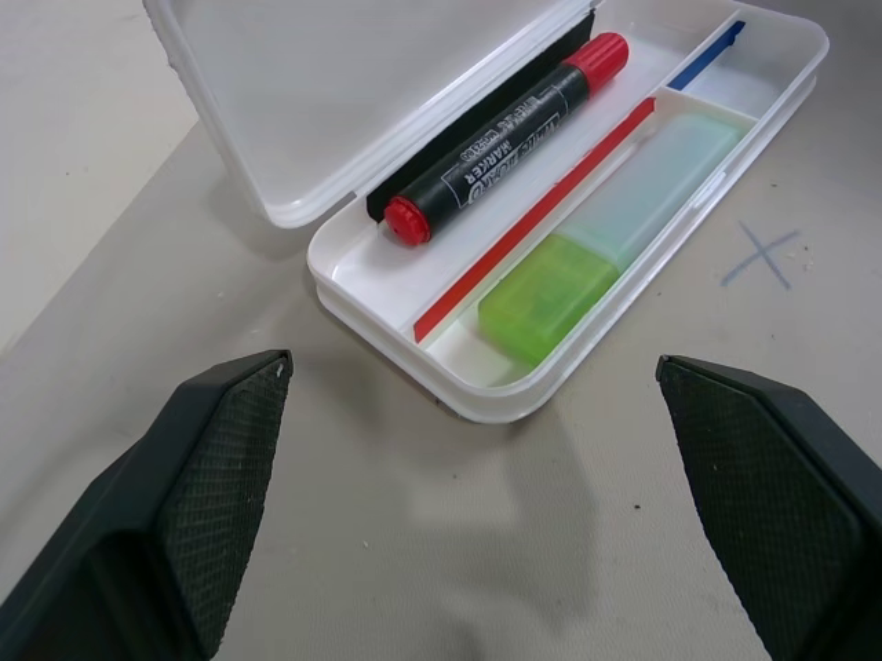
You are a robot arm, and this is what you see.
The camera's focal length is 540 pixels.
Prompt: Measure the width of the red marker from the image. Use meters.
Response: 0.017 metres

Prompt: Give me the depth of the blue pen cross. Use meters.
Response: 0.168 metres

Prompt: Identify the one closer to the camera: the red marker or the lime-green highlighter.
Response: The lime-green highlighter

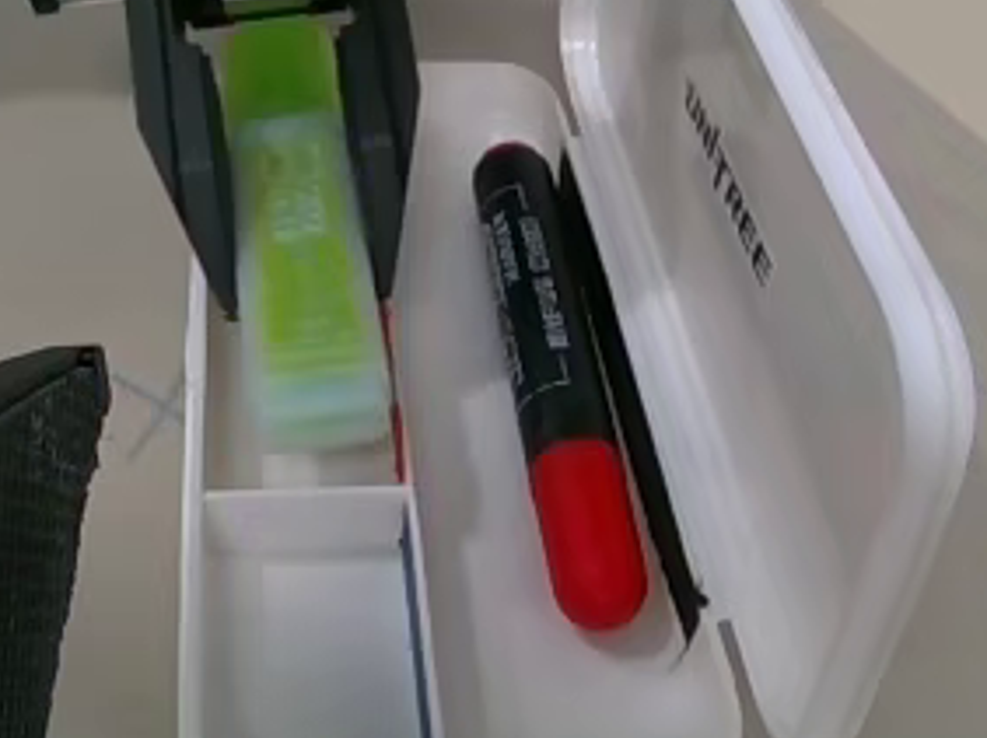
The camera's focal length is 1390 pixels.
Prompt: Give me the depth of the open case. Use meters.
Response: 0.207 metres

